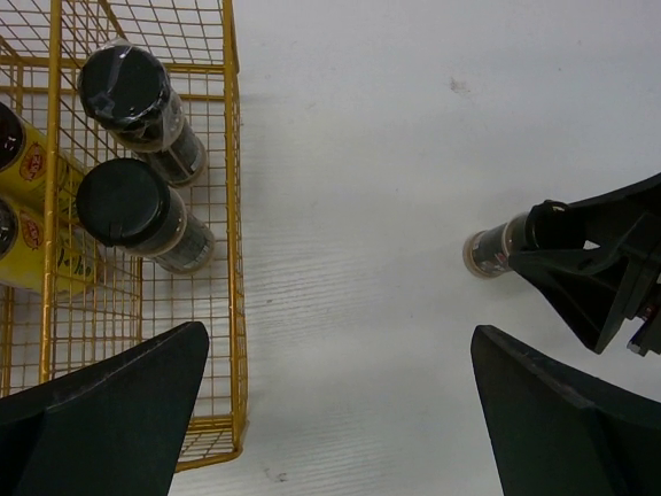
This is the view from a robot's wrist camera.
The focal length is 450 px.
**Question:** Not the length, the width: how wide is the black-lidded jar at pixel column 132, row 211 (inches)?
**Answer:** Something like 1.4 in.

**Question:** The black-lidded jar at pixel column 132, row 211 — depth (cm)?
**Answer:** Depth: 20.0 cm.

